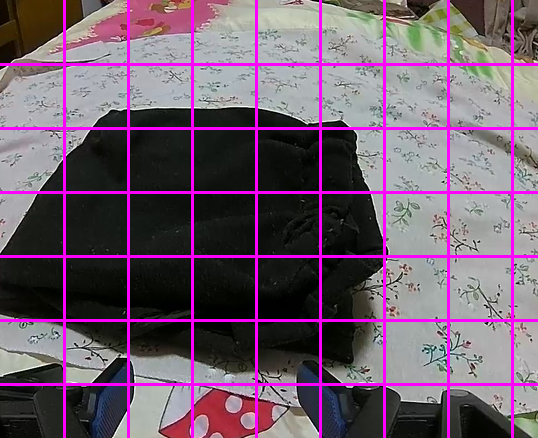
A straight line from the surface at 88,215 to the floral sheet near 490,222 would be 14.0 inches long.
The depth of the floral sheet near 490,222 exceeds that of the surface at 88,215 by 3.1 inches.
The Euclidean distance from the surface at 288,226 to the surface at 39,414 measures 7.8 inches.
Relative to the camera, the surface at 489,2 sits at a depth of 62.6 inches.
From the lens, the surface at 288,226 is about 10.0 inches away.
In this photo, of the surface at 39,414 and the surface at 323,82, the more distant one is the surface at 323,82.
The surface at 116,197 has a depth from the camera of 11.7 inches.
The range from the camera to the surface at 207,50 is 26.5 inches.
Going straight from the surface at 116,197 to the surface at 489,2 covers 81.4 inches.
